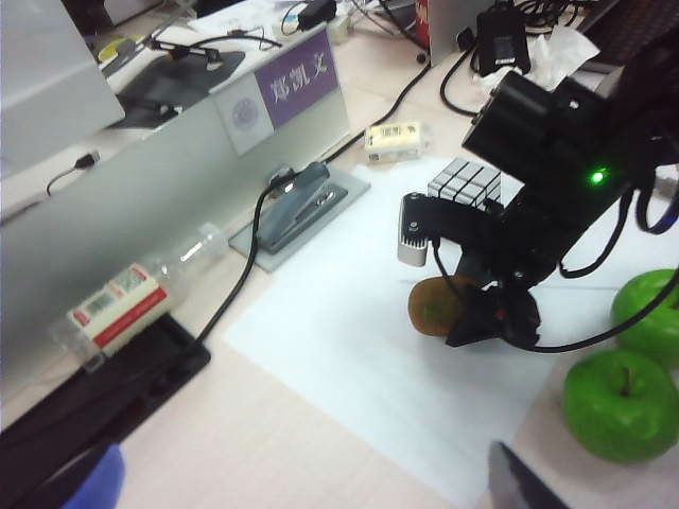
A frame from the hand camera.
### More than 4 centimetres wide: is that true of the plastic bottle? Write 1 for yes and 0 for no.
1

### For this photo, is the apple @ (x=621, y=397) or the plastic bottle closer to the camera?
the apple

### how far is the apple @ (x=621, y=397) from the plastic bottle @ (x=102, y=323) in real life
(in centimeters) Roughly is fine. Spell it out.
forty-six centimetres

